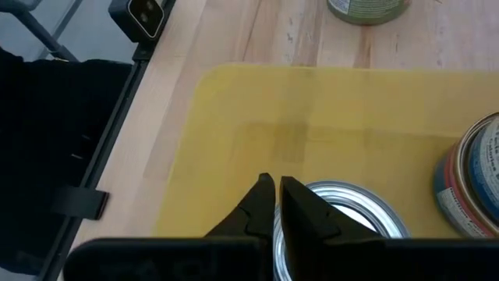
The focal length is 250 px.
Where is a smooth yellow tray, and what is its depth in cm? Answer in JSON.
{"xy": [361, 127], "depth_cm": 20.2}
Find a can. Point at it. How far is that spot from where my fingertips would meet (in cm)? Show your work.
Where the fingertips would meet: pixel (274, 183), depth ~ 10.9 cm
Can: pixel (361, 12), depth ~ 23.3 cm
Ahead = object depth - fingertip depth = 23.3 - 10.9 = 12.4 cm
Right of the fingertips ~ 9.3 cm
Down from the fingertips ~ -13.9 cm
Total distance = sqrt(ahead**2 + right**2 + down**2) = sqrt(12.4**2 + 9.3**2 + (-13.9)**2) = 20.8 cm
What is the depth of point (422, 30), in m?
0.226
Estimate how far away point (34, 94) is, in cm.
54.0
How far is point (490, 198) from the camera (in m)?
0.120
